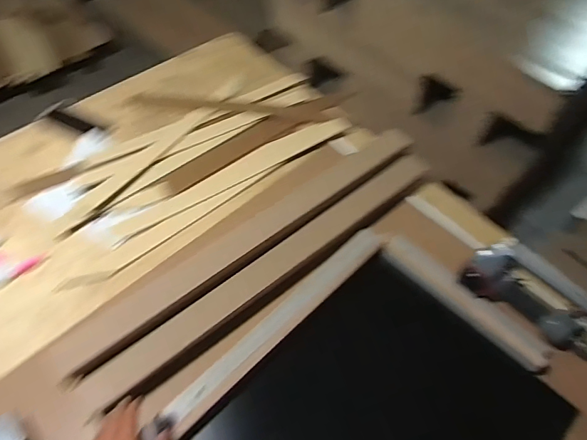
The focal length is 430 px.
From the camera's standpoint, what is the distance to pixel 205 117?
1.04 m

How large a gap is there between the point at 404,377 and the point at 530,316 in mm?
242

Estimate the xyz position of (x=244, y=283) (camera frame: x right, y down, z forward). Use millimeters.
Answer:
(-93, 120, 817)

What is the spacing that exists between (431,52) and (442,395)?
3.345ft

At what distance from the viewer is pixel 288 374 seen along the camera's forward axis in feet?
2.66

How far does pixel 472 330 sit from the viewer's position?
75.5 cm

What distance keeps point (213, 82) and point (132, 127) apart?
0.24 m

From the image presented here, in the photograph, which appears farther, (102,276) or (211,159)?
(211,159)

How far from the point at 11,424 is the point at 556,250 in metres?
1.60

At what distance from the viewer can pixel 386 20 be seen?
4.514ft

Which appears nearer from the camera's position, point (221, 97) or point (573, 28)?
point (221, 97)

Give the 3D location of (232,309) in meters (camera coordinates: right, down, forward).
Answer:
(-0.114, 0.167, 0.799)

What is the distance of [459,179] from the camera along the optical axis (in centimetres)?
147.0

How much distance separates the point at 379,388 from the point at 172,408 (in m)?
0.37

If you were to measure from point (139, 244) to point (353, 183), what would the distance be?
445 millimetres

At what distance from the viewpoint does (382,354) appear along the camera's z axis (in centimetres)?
80.9

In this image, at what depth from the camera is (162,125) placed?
1035mm

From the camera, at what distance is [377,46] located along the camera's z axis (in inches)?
56.70

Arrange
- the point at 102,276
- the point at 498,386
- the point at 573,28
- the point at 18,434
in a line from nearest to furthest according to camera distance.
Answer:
the point at 18,434 → the point at 498,386 → the point at 102,276 → the point at 573,28

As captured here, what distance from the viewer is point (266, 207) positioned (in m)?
0.85

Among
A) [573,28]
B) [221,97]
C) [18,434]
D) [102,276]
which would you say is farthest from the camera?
[573,28]

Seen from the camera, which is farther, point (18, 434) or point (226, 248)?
point (226, 248)

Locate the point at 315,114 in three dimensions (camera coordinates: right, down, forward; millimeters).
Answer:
(54, -265, 1072)
